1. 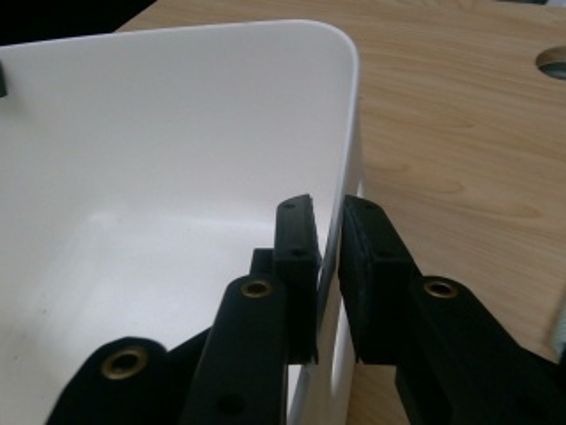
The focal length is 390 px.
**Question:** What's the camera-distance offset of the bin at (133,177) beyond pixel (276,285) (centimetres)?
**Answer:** I'd say 20.6 cm.

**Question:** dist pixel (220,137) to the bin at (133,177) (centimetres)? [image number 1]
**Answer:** roughly 8.3 cm

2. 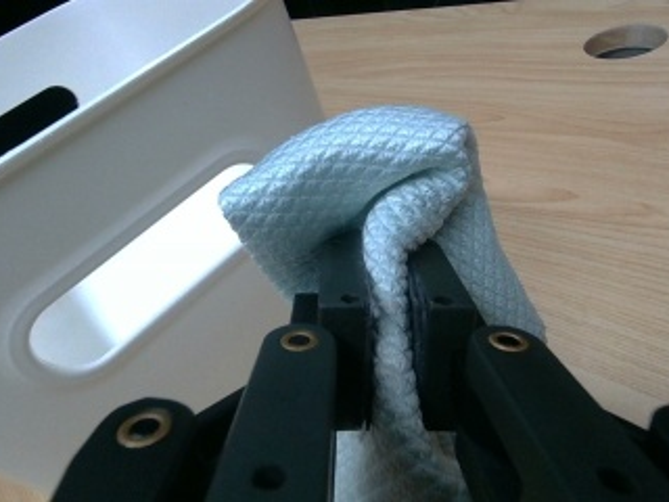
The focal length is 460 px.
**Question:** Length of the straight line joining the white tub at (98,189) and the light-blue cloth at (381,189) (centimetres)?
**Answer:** Close to 9.2 cm.

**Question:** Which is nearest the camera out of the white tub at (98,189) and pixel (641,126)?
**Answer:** The white tub at (98,189), by the look of it.

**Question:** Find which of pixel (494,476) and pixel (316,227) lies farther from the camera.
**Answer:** I think pixel (316,227).

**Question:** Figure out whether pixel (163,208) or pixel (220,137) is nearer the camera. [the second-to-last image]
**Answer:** Pixel (220,137) sits closer.

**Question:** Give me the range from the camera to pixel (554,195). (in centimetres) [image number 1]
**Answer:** The camera is 25.3 cm from pixel (554,195).

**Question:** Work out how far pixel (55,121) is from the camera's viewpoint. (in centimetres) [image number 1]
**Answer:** Depth: 25.6 cm.

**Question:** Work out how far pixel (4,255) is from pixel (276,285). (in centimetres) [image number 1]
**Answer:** Looks like 26.9 cm.

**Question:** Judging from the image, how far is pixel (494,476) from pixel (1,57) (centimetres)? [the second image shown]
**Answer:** Estimated: 35.5 cm.

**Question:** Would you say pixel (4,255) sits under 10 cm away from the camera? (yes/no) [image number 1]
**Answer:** no

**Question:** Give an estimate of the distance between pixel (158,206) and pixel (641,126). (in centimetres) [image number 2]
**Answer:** Just about 26.1 cm.

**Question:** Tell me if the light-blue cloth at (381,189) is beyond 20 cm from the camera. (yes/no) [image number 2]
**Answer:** no

